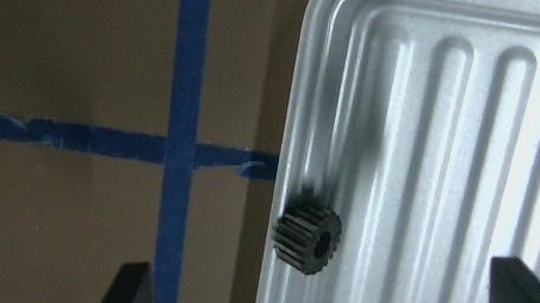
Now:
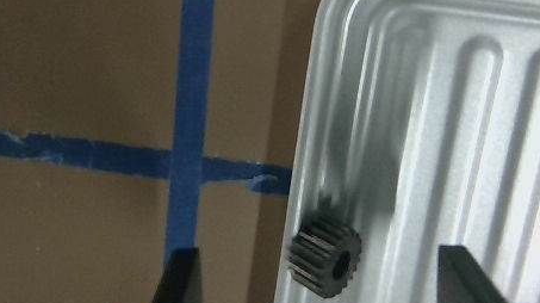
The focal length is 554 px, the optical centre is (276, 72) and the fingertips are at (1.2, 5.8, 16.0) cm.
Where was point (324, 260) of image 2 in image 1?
[307, 239]
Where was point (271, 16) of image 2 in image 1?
[262, 13]
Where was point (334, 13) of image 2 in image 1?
[321, 12]
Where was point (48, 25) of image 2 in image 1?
[51, 18]
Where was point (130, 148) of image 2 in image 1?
[128, 134]
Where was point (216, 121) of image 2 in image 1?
[209, 110]
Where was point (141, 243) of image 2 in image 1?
[135, 225]
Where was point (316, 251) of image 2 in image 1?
[299, 230]
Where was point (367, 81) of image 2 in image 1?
[350, 76]
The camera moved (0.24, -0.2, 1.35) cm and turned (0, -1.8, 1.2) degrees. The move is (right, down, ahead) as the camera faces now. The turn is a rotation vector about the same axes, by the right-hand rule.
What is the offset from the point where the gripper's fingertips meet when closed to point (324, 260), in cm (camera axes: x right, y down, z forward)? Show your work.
In image 1: (307, 239)
Lens distortion: small
Corrected for the turn = (307, 239) rotated by (0, 1.8, -1.2) degrees = (328, 239)
Shift in y = 239 - 260 = -21 px
Pixels from centre = 239 - 72 = 167 px
Depth = (focal length * move down - pixels from centre * move ahead) / shift = (554 * (-0.2) - 167 * 1.35) / (-21) = (-110.8 - 225.45) / (-21) = -336.25 / (-21) = 16.0 cm
Right of the camera = (x - centre x) * depth / focal length = (324 - 276) * 16.0 / 554 = 1.4 cm
Down from the camera = (y - centre y) * depth / focal length = (260 - 72) * 16.0 / 554 = 5.4 cm
From the fingertips = (right, down, depth) - fingertips = (1.4, 5.4, 16.0) - (1.2, 5.8, 16.0) = (0.2, -0.4, 0.0) cm
Would closing now pinch that exact spot? yes
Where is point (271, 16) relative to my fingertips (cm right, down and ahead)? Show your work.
In image 1: (262, 13)
Lens distortion: small
Corrected for the turn = (262, 13) rotated by (0, 1.8, -1.2) degrees = (278, 13)
Shift in x = 278 - 271 = 7 px, too small to triangulate
Depth by eye: about 16.6 cm
Right of the camera = (x - centre x) * depth / focal length = (271 - 276) * 16.6 / 554 = -0.1 cm
Down from the camera = (y - centre y) * depth / focal length = (16 - 72) * 16.6 / 554 = -1.7 cm
From the fingertips = (right, down, depth) - fingertips = (-0.1, -1.7, 16.6) - (1.2, 5.8, 16.0) = (-1.3, -7.5, 0.6) cm
Would closing now pinch that exact spot? no
